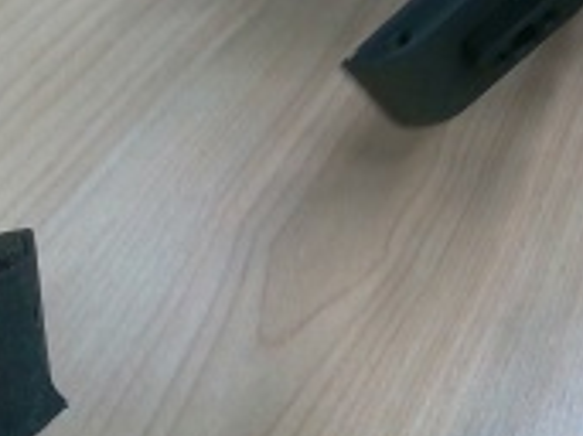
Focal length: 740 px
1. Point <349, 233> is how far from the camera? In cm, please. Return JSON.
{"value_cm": 16.2}
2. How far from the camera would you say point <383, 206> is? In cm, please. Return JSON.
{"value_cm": 16.7}
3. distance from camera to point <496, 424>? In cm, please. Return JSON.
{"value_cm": 13.7}
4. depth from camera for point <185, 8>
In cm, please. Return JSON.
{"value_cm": 20.4}
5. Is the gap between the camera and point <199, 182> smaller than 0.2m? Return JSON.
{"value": true}
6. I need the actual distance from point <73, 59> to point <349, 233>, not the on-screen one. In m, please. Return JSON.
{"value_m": 0.085}
